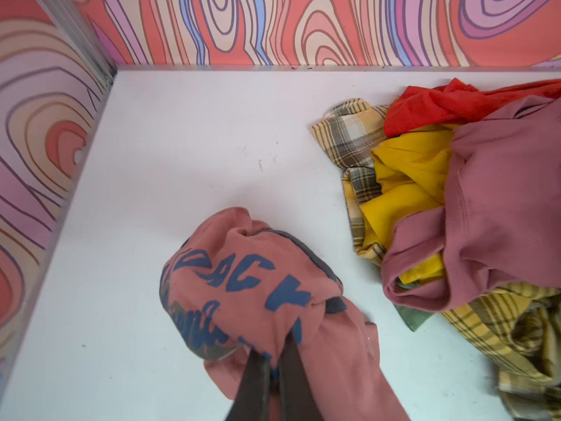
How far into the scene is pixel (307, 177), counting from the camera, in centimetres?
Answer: 39.7 centimetres
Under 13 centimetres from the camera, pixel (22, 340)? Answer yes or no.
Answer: No
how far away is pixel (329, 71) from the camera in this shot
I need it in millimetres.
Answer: 487 millimetres
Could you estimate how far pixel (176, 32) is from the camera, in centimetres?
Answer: 45.0 centimetres
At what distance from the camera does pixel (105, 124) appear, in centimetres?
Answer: 43.0 centimetres
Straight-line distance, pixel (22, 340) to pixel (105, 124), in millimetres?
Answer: 341 millimetres
